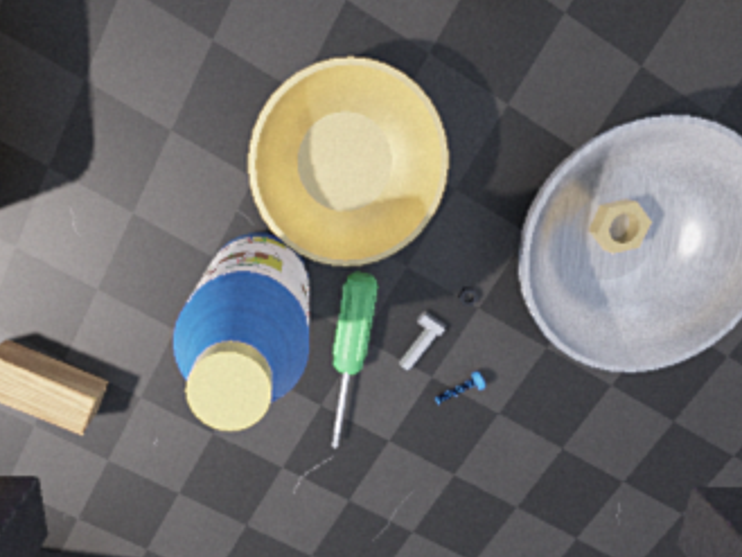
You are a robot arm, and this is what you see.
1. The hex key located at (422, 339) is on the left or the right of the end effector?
Right
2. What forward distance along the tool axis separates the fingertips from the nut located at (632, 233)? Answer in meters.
0.291 meters
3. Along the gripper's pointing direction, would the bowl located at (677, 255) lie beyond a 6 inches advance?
Yes
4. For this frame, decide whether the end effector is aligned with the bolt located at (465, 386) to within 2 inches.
No
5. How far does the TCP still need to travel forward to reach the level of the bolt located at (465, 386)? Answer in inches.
11.5 inches
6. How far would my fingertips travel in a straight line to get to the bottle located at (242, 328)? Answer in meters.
0.160 meters
